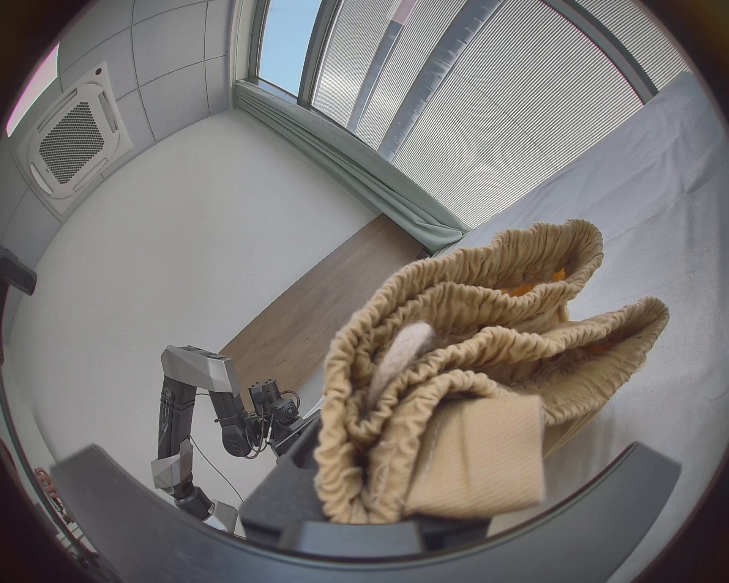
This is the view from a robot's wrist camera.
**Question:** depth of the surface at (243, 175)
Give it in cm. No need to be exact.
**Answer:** About 115 cm.

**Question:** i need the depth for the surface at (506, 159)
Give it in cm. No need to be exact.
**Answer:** About 73 cm.

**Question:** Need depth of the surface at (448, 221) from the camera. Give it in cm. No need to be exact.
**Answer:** About 111 cm.

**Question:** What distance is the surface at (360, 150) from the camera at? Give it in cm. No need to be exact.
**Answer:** About 108 cm.

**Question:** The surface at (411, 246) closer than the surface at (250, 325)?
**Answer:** No.

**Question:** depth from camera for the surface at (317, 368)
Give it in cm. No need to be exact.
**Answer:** About 89 cm.

